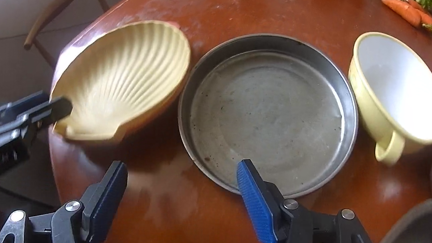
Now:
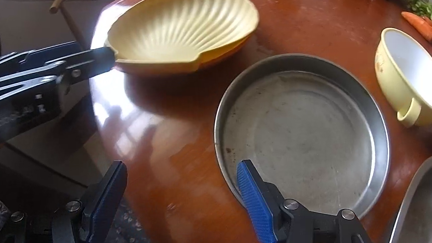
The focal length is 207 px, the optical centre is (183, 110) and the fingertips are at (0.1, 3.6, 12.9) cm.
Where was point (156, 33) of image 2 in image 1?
[99, 85]
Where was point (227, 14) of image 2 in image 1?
[165, 55]
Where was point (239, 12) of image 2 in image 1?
[176, 51]
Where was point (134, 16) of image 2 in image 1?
[79, 66]
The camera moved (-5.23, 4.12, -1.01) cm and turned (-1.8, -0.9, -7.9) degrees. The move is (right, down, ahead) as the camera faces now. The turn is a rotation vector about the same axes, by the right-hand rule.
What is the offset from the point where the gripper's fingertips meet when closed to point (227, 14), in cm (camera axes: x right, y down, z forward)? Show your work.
Match in image 1: (165, 55)
Lens distortion: too large to triangulate
Depth by eye: about 20.2 cm
Right of the camera: about 4.7 cm
Down from the camera: about -10.2 cm
Offset = (right, down, depth) - fingertips = (4.7, -10.2, 20.2) - (0.1, 3.6, 12.9) = (4.6, -13.8, 7.3) cm
Between the fingers? no
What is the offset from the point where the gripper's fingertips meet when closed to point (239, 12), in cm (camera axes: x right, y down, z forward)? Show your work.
Match in image 1: (176, 51)
Lens distortion: too large to triangulate
Depth by eye: about 18.9 cm
Right of the camera: about 5.7 cm
Down from the camera: about -9.9 cm
Offset = (right, down, depth) - fingertips = (5.7, -9.9, 18.9) - (0.1, 3.6, 12.9) = (5.6, -13.5, 6.0) cm
Between the fingers? no
